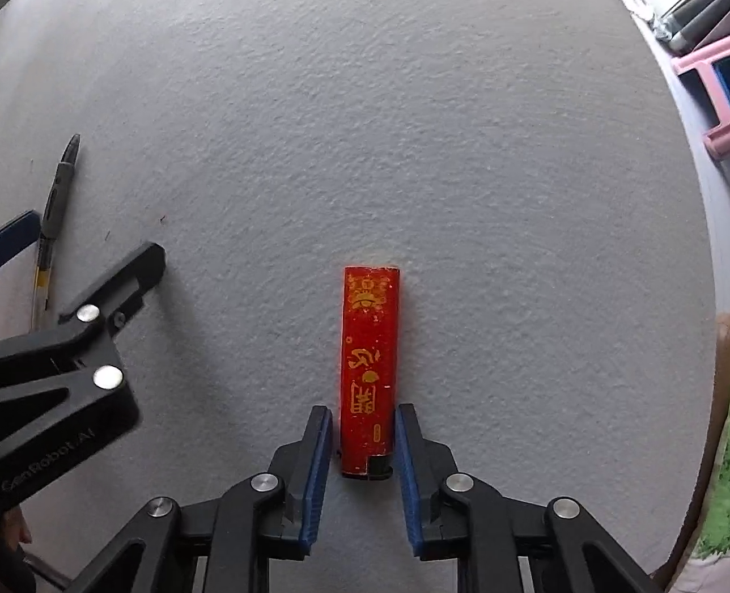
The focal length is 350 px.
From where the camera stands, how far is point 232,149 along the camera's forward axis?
0.461 ft

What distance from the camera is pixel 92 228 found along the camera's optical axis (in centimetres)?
14.5

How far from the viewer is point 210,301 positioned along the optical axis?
14.2 cm

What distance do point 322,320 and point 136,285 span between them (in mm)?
78

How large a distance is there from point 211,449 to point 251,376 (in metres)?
0.044

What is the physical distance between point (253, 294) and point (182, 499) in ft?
0.380

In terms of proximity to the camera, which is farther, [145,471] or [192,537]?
[145,471]

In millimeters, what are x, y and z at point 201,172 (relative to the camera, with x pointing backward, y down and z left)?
(-141, -58, 74)

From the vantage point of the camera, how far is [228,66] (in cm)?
14.0

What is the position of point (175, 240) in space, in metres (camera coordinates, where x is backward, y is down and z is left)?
(-0.142, -0.027, 0.086)

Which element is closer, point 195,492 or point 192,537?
point 192,537

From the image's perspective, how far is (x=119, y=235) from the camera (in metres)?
0.144

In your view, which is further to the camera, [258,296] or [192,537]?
[258,296]

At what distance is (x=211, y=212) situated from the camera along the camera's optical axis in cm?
14.1

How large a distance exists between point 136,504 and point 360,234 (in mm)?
193

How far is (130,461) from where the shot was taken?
0.144 metres

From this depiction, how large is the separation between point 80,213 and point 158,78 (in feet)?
0.285

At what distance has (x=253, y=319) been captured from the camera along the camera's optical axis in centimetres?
14.1

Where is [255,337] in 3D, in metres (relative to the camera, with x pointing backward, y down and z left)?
(-0.141, 0.016, 0.046)

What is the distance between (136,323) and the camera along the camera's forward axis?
0.468 feet
